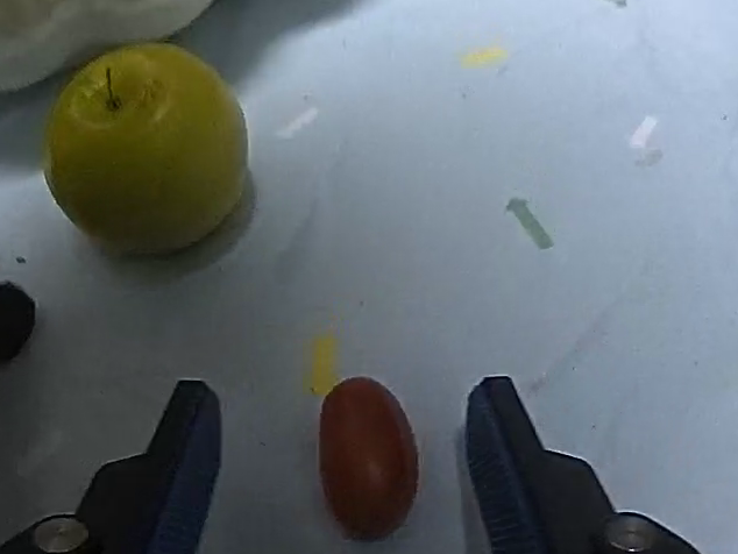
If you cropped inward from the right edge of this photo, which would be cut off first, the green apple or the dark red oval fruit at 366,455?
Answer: The dark red oval fruit.
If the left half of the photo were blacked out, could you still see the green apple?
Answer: No.
